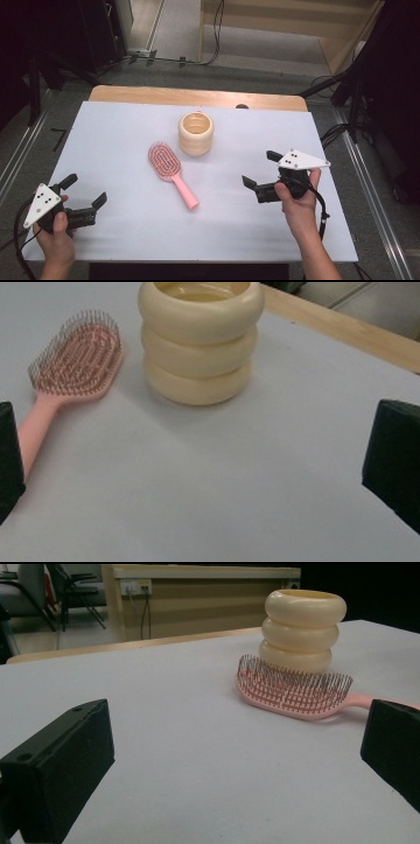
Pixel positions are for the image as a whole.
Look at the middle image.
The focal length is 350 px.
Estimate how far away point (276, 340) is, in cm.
39.3
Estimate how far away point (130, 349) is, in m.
0.383
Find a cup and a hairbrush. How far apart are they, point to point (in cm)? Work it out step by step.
Cup: pixel (201, 329), depth ≈ 25.7 cm
Hairbrush: pixel (69, 372), depth ≈ 34.0 cm
Difference in the image plane ≈ 12.2 cm
Depth difference = 34.0 - 25.7 = 8.3 cm
Distance = √(difference in the image plane² + depth difference²) = √(12.2² + 8.3²) = 14.8 cm
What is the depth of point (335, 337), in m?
0.428
